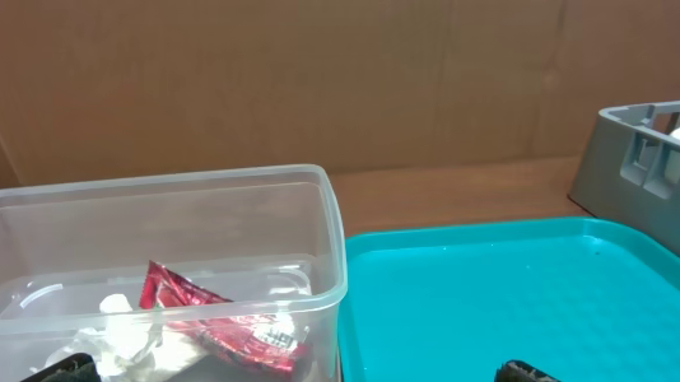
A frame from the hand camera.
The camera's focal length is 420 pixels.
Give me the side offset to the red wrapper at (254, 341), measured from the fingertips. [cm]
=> left by 2.7
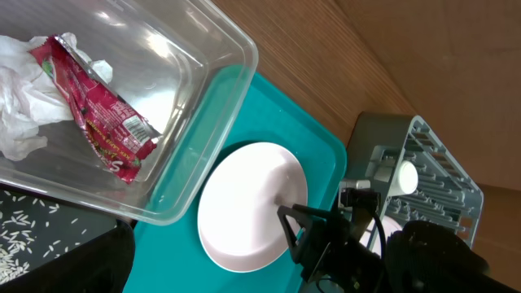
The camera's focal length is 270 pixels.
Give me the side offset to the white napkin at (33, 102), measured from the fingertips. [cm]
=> left by 18.6
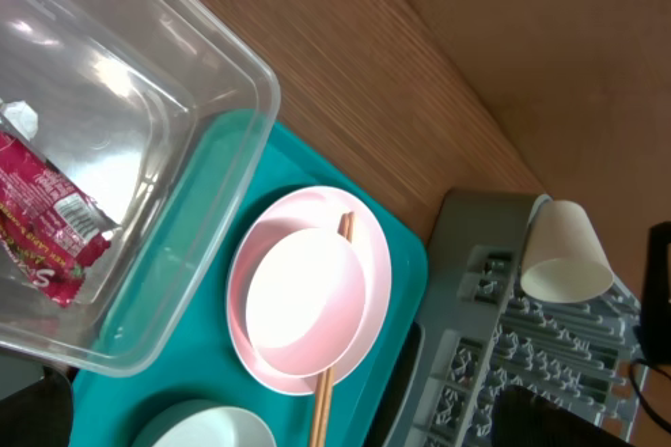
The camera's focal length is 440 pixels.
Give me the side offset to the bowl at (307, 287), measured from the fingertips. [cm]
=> right by 2.1
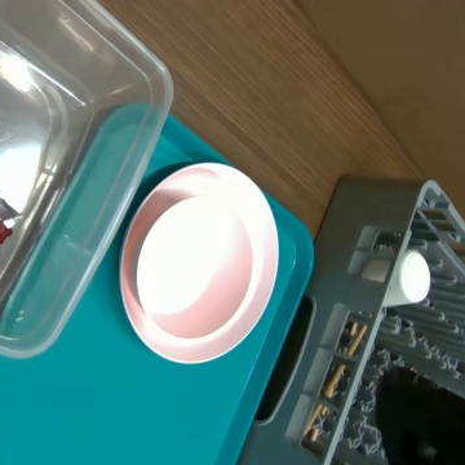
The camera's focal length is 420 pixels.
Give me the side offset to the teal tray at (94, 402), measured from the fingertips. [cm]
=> left by 7.2
